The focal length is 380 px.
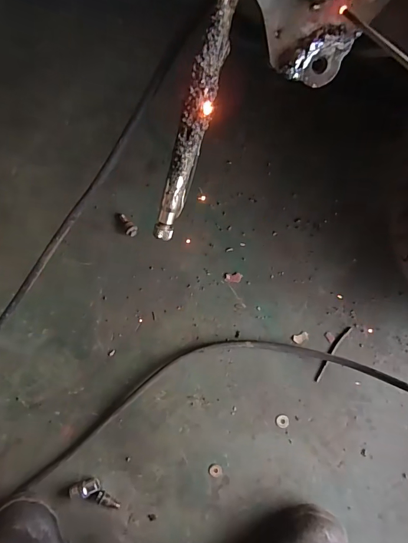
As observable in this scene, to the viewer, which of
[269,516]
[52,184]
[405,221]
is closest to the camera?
[405,221]

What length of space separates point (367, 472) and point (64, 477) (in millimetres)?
432

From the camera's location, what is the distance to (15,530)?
44.7cm

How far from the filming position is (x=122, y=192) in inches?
22.13

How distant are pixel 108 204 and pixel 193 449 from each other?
384 mm

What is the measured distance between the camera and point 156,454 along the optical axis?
0.532 meters

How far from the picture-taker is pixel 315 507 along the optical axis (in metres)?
0.500

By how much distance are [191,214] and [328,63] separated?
0.917 ft

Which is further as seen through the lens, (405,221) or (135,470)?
(135,470)

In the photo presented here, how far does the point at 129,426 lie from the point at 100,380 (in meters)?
0.079

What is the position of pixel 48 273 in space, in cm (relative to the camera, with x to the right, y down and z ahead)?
(-23.7, 0.4, 55.4)

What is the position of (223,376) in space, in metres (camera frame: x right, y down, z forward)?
(0.027, 0.153, 0.545)

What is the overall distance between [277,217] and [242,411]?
0.291 m

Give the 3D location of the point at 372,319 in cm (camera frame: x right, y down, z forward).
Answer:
(24.2, 7.1, 55.9)

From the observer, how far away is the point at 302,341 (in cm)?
55.3

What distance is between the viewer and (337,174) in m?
0.578

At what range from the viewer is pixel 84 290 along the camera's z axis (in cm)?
55.2

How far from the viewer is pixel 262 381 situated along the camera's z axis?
0.546 m

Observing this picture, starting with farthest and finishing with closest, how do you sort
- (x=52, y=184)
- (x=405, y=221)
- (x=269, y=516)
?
(x=52, y=184) → (x=269, y=516) → (x=405, y=221)

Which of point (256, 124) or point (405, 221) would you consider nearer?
point (405, 221)

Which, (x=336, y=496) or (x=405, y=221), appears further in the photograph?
(x=336, y=496)

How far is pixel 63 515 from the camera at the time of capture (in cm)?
50.1

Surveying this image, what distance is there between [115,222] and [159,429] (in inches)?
12.28
